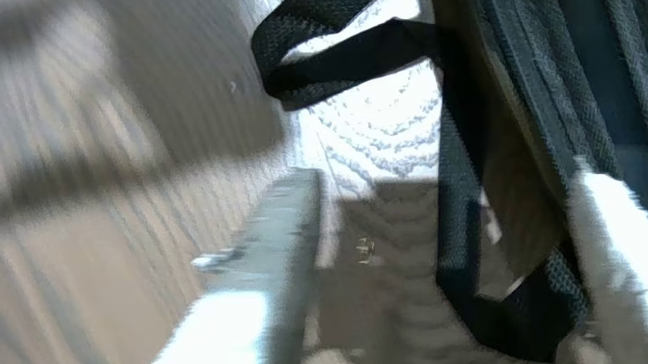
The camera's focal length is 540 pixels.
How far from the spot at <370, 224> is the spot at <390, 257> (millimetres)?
24 millimetres

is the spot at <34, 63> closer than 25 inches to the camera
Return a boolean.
True

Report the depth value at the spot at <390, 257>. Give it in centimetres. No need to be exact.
32 centimetres

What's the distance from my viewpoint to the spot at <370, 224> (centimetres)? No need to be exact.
32 centimetres

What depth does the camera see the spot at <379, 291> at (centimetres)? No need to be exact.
32 centimetres

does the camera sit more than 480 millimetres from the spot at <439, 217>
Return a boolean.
False

